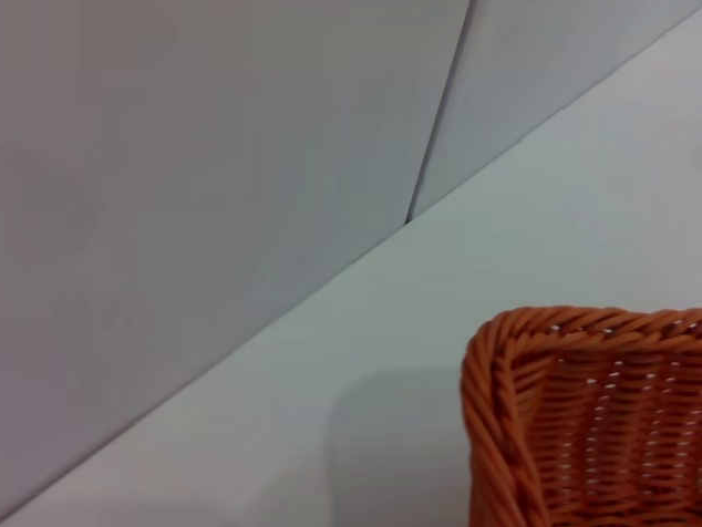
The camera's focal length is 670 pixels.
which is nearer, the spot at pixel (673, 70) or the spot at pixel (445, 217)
The closer one is the spot at pixel (445, 217).
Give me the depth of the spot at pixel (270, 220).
Estimated at 258 mm.
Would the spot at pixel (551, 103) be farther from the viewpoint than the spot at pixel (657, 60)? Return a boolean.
false
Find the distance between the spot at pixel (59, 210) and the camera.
Its depth is about 177 mm.
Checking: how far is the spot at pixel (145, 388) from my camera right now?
264 mm or so.
